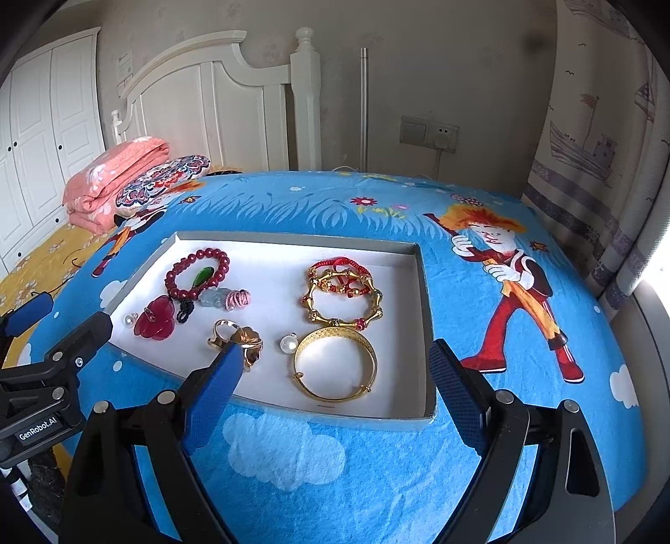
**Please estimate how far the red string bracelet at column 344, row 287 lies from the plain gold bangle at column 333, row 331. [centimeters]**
5.1 cm.

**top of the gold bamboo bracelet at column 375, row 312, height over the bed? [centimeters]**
1.7 cm.

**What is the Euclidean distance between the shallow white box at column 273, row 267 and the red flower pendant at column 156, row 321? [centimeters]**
13.2 cm.

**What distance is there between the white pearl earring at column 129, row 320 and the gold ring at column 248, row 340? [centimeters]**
15.0 cm.

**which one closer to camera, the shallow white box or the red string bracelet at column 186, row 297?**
The red string bracelet.

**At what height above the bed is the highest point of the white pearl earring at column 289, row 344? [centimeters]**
1.5 cm.

